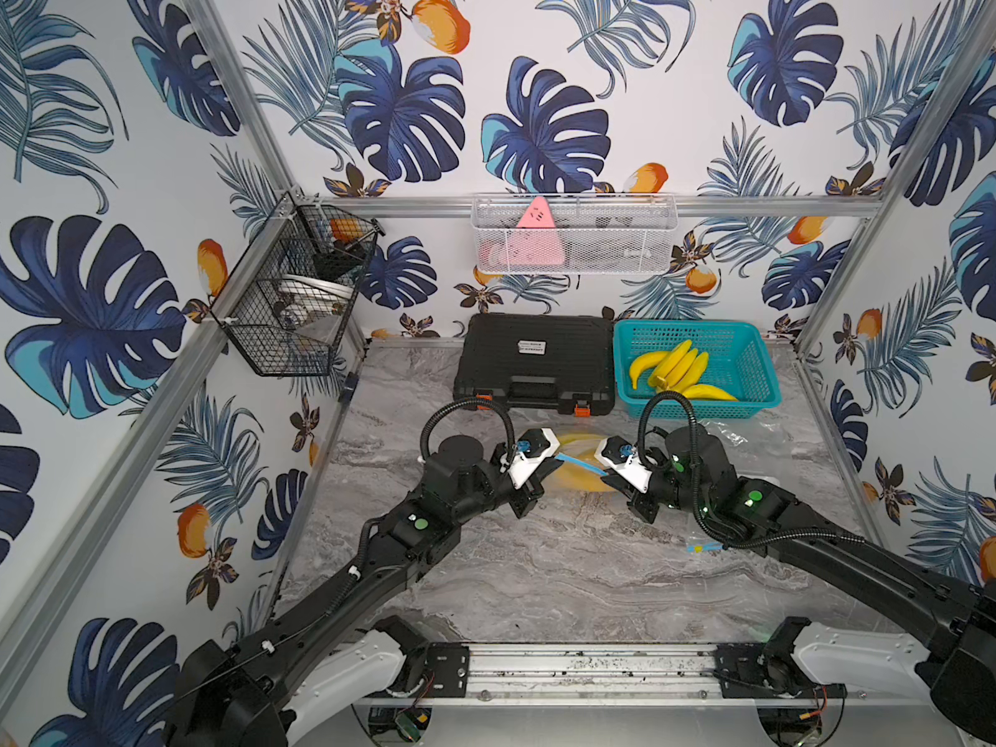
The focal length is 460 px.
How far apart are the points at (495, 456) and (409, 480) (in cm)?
36.9
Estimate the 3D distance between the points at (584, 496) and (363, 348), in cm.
72.8
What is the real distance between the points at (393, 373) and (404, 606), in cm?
57.1
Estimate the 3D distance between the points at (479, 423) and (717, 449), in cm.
63.2
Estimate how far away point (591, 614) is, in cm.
82.2
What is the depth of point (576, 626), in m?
0.811
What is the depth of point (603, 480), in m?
0.770
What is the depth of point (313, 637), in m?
0.449
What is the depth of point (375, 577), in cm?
50.9
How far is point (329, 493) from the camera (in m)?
0.983
